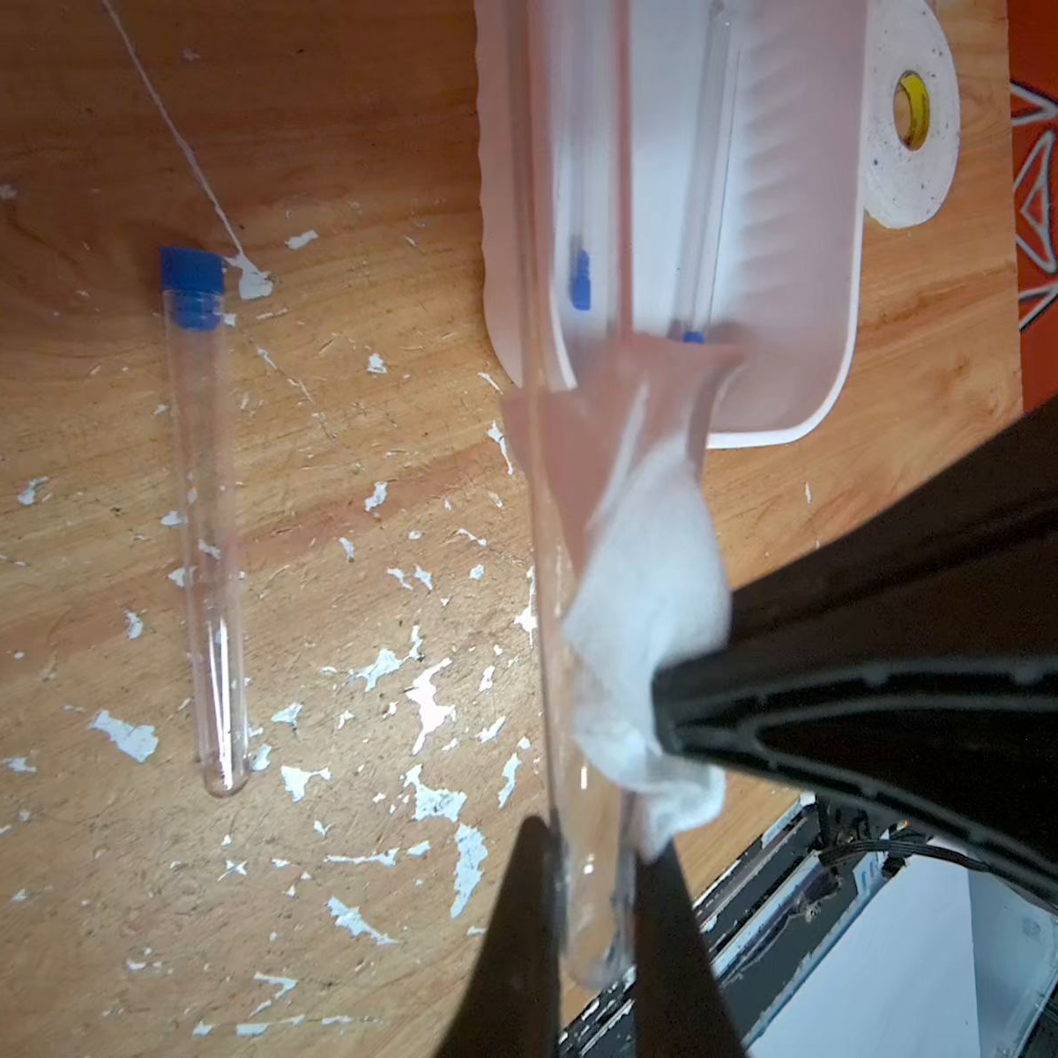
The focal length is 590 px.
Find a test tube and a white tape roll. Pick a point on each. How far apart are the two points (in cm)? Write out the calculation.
Test tube: at (192, 273), depth ≈ 17.1 cm
White tape roll: at (904, 178), depth ≈ 36.8 cm
Difference in the image plane ≈ 33.1 cm
Depth difference = 36.8 − 17.1 = 19.7 cm
Straight-line distance = √(difference in the image plane² + depth difference²) = √(33.1² + 19.7²) = 38.5 cm
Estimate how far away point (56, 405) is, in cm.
16.8
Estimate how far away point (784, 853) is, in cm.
38.9
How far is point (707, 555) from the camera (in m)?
0.09
